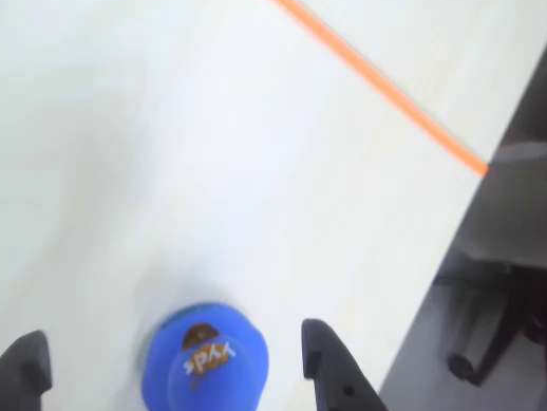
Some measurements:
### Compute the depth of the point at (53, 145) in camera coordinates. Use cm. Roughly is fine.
19 cm

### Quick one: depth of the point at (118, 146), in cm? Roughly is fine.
21 cm

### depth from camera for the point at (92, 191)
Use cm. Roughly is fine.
20 cm

